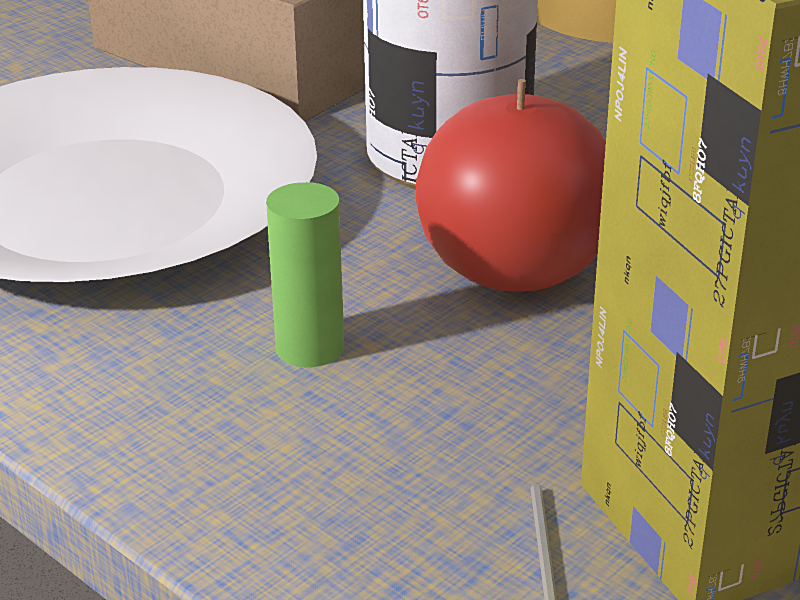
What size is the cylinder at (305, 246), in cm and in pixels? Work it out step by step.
Physical size ≈ 6.1 cm
Edges: (301, 182), (313, 366)
Apparent size = sqrt((313 - 301)^2 + (366 - 182)^2) = 184 px
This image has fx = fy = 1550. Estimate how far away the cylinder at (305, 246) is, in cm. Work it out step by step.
Depth = focal length * physical size / apparent size = 1550 * 6.1 / 184 = 51.4 cm
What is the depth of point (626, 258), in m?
0.397
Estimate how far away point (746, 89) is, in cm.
33.0
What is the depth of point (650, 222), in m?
0.381
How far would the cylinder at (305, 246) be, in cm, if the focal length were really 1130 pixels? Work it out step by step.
Depth = focal length * physical size / apparent size = 1130 * 6.1 / 184 = 37.5 cm
